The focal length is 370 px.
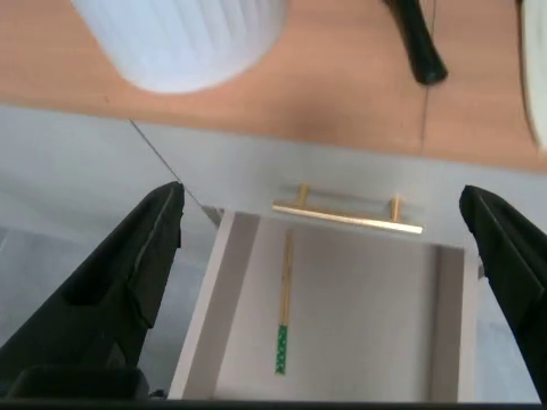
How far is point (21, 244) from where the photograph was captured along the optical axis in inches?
44.33

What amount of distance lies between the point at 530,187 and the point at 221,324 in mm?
435

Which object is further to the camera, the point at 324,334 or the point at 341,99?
the point at 324,334

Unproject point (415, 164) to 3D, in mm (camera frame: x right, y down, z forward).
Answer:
(113, -32, 289)

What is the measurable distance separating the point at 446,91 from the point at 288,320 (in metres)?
0.443

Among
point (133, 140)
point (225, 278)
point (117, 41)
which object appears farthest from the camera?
point (225, 278)

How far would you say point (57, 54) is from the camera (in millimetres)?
332

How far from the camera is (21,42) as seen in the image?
346 mm

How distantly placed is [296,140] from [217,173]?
0.132 meters

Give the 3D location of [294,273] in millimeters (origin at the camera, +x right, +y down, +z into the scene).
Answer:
(37, 116, 628)

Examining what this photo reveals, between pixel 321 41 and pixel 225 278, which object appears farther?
pixel 225 278

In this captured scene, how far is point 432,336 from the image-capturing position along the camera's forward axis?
0.534m

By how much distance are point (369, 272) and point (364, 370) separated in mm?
149

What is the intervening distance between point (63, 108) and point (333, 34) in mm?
228

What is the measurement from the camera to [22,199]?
1.930 feet

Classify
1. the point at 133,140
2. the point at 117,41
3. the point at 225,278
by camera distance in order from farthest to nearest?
the point at 225,278 > the point at 133,140 > the point at 117,41

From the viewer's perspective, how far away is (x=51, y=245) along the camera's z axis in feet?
3.651

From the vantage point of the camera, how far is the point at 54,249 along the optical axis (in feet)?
3.634

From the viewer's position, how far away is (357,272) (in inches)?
23.88

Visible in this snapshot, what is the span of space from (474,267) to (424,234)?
0.086 meters

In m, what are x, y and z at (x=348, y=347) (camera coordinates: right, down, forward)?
(0.116, 0.221, 0.568)

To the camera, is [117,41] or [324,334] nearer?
[117,41]

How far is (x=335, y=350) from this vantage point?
22.47 inches
